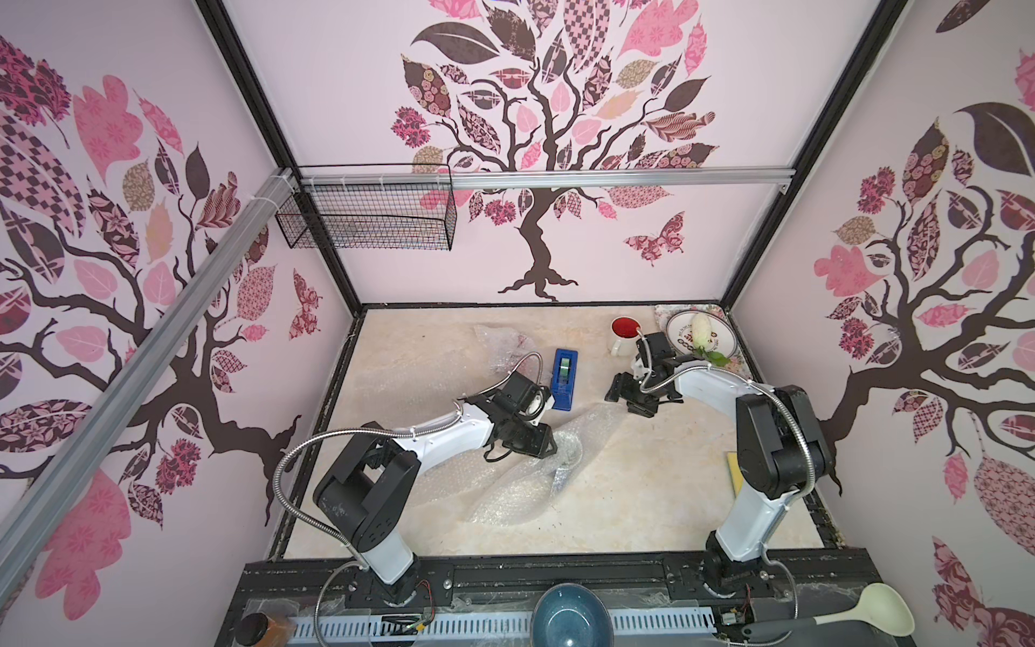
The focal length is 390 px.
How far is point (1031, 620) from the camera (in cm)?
53.5
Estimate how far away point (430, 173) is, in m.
0.941
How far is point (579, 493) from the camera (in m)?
0.862
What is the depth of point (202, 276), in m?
0.660
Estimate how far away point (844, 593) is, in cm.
73.8
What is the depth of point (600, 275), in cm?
121.9
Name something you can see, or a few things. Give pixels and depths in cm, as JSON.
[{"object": "black wire basket", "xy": [402, 217], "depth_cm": 80.6}, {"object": "black base rail", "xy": [828, 588], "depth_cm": 74.5}, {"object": "white slotted cable duct", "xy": [497, 624], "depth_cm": 71.4}, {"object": "brown jar black lid", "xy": [265, 633], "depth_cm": 63.1}, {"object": "cream ladle grey handle", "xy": [883, 607], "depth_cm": 71.4}, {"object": "blue ceramic bowl", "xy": [566, 614], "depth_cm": 71.0}]
